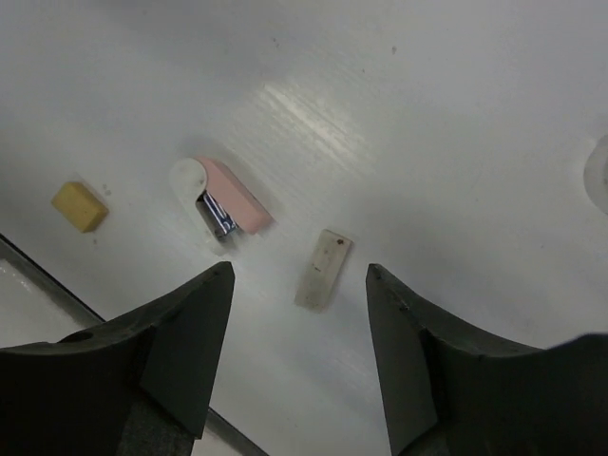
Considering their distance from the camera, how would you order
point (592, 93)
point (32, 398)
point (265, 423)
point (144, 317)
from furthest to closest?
point (265, 423) > point (592, 93) > point (144, 317) > point (32, 398)

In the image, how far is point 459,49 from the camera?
0.231m

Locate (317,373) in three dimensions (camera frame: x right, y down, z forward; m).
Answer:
(0.004, 0.106, 0.266)

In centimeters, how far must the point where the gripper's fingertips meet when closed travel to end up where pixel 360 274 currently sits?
11.2

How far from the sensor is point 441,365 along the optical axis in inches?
2.48

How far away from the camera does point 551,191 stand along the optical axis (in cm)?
23.3

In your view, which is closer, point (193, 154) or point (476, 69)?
point (476, 69)

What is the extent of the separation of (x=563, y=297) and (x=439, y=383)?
0.737 feet

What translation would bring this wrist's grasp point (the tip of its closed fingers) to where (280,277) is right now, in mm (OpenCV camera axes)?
(-16, 18, 112)

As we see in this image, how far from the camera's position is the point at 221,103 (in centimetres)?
25.4

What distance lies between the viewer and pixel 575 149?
0.229 m

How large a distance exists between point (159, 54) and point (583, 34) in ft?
0.890

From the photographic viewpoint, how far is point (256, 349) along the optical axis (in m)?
0.270

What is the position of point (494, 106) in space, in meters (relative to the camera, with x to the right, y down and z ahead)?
(0.114, -0.074, 0.232)

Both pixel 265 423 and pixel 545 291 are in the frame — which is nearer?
pixel 545 291

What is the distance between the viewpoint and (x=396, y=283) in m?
0.120

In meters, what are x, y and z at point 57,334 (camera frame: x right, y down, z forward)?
(-0.196, 0.084, 0.283)

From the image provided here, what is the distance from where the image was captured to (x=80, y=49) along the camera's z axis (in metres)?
0.263

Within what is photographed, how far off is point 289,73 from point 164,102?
0.090 m

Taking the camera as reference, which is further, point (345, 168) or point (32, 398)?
point (345, 168)

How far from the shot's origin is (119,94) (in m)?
0.262

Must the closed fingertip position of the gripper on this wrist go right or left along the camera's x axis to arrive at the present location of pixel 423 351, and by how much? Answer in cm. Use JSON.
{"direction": "right", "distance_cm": 2.8}

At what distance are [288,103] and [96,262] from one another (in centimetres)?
18.6

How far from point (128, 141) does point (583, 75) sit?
0.301m

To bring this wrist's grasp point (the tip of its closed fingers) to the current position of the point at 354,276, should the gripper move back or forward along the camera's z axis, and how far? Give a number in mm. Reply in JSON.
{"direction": "forward", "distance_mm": 105}

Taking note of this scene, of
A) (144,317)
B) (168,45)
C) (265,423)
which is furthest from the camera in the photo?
(265,423)

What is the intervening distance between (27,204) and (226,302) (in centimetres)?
23.9
